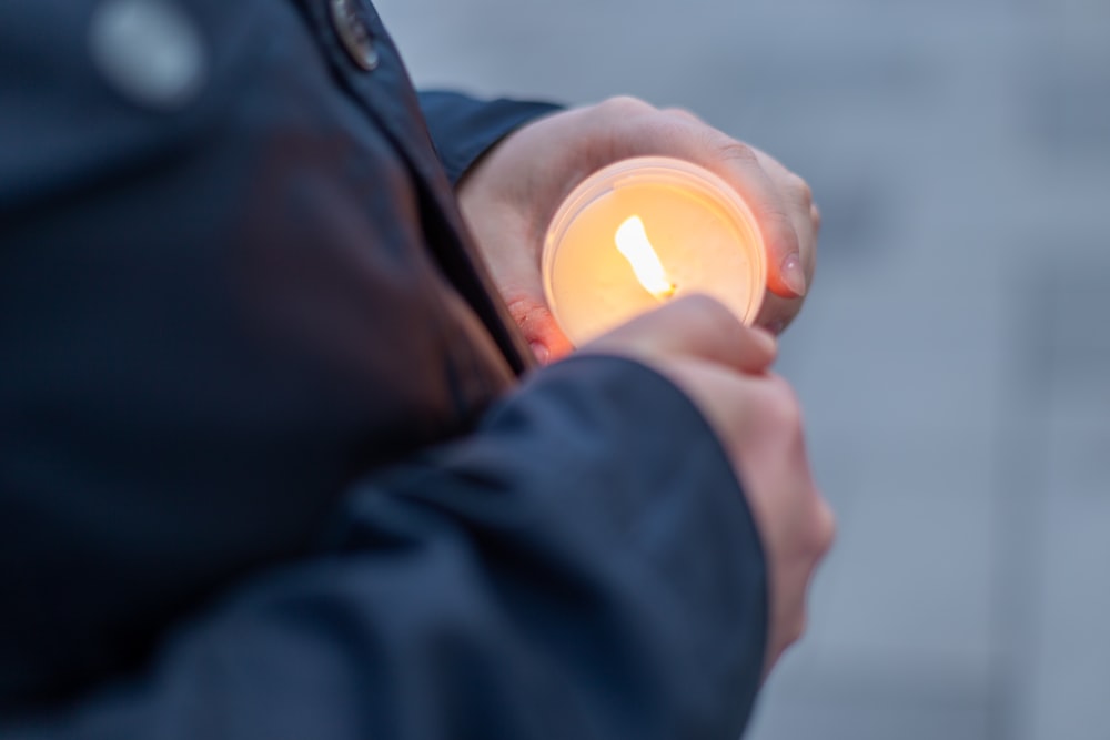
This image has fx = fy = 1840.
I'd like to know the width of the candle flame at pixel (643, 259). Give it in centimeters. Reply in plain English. Width-wise, the candle flame at pixel (643, 259) comes in at 0.7 cm.
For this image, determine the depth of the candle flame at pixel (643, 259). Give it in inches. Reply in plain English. The candle flame at pixel (643, 259) has a depth from the camera of 20.0 in.
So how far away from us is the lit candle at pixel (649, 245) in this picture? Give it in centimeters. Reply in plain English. Looking through the camera, the lit candle at pixel (649, 245) is about 51.0 cm away.
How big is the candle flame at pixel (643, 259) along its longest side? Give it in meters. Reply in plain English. The maximum extent of the candle flame at pixel (643, 259) is roughly 0.024 m.
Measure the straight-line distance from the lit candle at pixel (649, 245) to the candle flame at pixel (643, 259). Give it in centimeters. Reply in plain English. The distance of the lit candle at pixel (649, 245) from the candle flame at pixel (643, 259) is about 0.5 cm.
